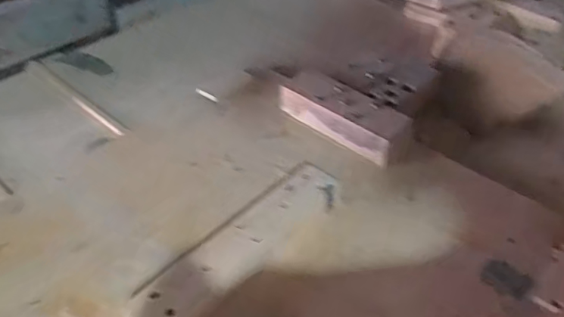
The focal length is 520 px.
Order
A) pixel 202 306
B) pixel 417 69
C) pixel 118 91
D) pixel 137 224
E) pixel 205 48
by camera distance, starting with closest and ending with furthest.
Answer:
pixel 202 306 < pixel 137 224 < pixel 417 69 < pixel 118 91 < pixel 205 48

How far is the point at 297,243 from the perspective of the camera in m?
0.648

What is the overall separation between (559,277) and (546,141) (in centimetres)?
27.1

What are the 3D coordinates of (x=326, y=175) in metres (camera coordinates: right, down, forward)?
(0.061, 0.023, 0.706)

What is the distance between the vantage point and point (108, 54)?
1045mm

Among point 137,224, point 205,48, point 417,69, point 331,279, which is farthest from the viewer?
point 205,48

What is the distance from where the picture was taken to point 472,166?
0.775m

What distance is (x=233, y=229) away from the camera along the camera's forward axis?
24.93 inches

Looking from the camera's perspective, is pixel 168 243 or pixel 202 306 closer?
pixel 202 306

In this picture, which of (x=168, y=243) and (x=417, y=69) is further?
(x=417, y=69)

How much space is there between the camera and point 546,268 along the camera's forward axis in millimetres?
631

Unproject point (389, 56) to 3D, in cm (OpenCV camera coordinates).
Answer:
(19.3, -18.4, 92.0)

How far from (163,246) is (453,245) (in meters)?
0.368

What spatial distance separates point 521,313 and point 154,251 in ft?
1.435

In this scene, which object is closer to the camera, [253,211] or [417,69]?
[253,211]

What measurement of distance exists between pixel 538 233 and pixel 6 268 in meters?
0.680

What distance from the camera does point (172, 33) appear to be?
119.4 centimetres

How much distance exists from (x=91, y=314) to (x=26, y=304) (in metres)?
0.080

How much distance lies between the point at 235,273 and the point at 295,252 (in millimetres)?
82

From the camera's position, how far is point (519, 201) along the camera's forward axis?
72.7 centimetres

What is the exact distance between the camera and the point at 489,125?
82.3 cm

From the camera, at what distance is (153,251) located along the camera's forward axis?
2.179 feet

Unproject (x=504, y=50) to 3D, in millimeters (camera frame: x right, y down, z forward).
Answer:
(394, -192, 906)
